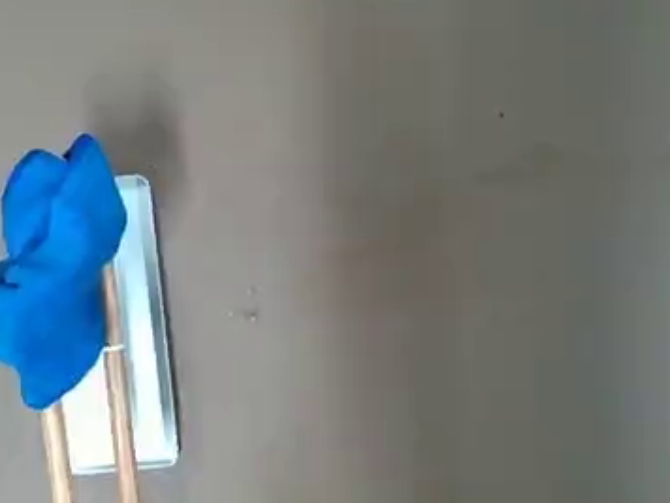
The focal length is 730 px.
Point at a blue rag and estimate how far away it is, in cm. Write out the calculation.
Position in the image: (38, 308)
Edges: (24, 402), (68, 151)
Apparent span = √((68 - 24)² + (402 - 151)²) = 255 px
Actual span ≈ 16.1 cm
Distance from the camera = focal length · actual span / apparent span = 730 · 16.1 / 255 = 46.1 cm
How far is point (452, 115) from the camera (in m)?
0.58
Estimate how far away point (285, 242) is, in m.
0.59
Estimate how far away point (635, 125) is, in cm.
57.9
